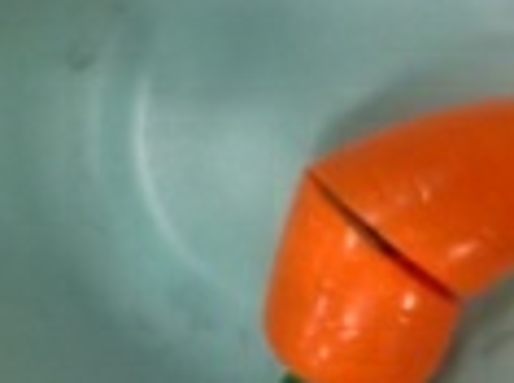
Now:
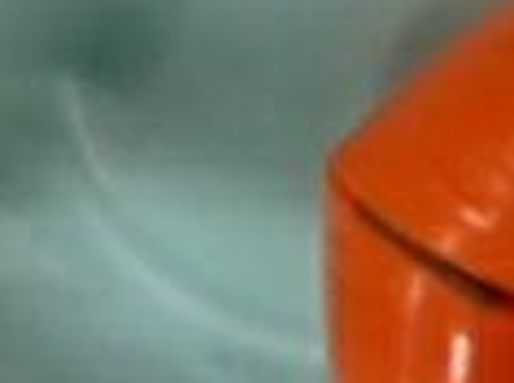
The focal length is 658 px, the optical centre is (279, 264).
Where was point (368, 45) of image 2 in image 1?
[323, 116]
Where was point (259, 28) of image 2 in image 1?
[257, 91]
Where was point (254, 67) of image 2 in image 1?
[250, 115]
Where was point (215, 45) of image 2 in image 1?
[227, 96]
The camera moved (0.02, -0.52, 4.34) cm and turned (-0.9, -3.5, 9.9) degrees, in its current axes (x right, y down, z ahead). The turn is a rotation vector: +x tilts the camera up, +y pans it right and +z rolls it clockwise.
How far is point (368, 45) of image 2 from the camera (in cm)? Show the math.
In image 1: (323, 116)
Lens distortion: small
Without the rotation = (323, 116) rotated by (0.9, 3.5, -9.9) degrees = (336, 96)
Disparity in y = 96 - 45 = 51 px
Pixels from centre = 96 - 264 = -168 px
Depth = (focal length × move down - pixels from centre × move ahead) / disparity = (658 × (-0.52) - (-168) × 4.34) / 51 = (-342.16 - (-729.12)) / 51 = 386.96 / 51 = 7.6 cm
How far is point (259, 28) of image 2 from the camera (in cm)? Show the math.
In image 1: (257, 91)
Lens distortion: small
Without the rotation = (257, 91) rotated by (0.9, 3.5, -9.9) degrees = (267, 83)
Disparity in y = 83 - 28 = 55 px
Pixels from centre = 83 - 264 = -181 px
Depth = (focal length × move down - pixels from centre × move ahead) / disparity = (658 × (-0.52) - (-181) × 4.34) / 55 = (-342.16 - (-785.54)) / 55 = 443.38 / 55 = 8.1 cm
